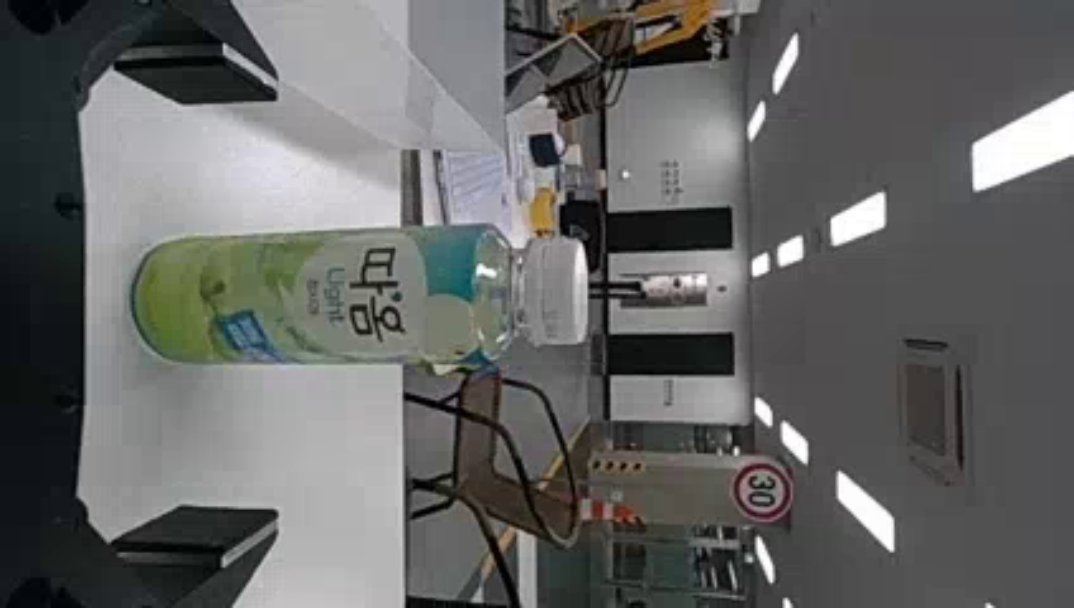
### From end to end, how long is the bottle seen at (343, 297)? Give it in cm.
18.0 centimeters

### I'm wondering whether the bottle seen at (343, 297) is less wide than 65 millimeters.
yes

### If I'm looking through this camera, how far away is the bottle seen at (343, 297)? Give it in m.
0.201 meters

